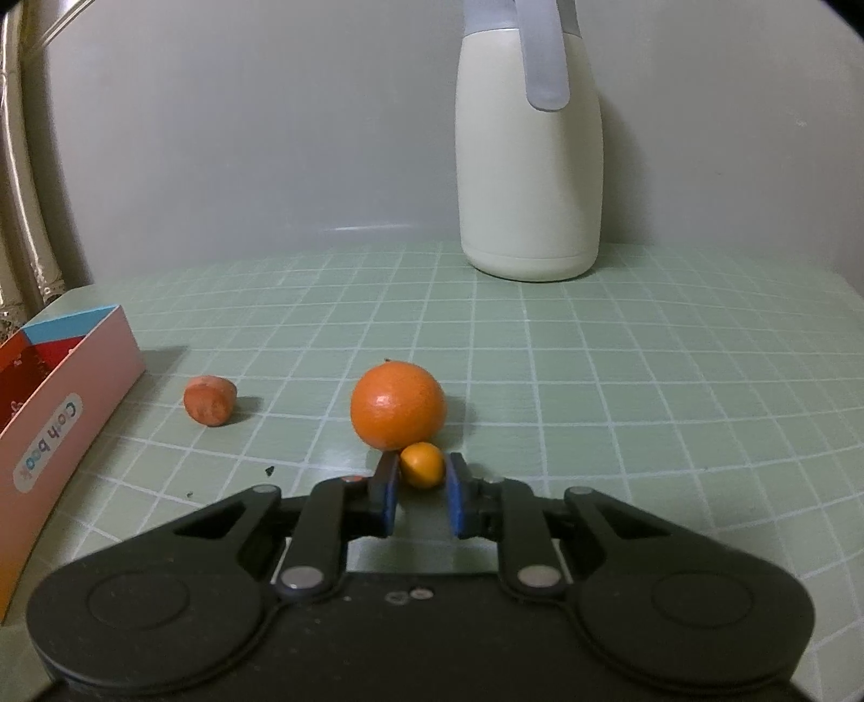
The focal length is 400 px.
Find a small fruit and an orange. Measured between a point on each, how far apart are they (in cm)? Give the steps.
Small fruit: at (421, 461), depth ~ 14.0 cm
Orange: at (397, 400), depth ~ 16.4 cm
Offset in the image plane ~ 2.2 cm
Depth offset = 16.4 - 14.0 = 2.4 cm
Total distance = sqrt(offset in the image plane**2 + depth offset**2) = sqrt(2.2**2 + 2.4**2) = 3.3 cm
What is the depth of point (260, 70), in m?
0.354
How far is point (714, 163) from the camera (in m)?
0.325
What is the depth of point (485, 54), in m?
0.232
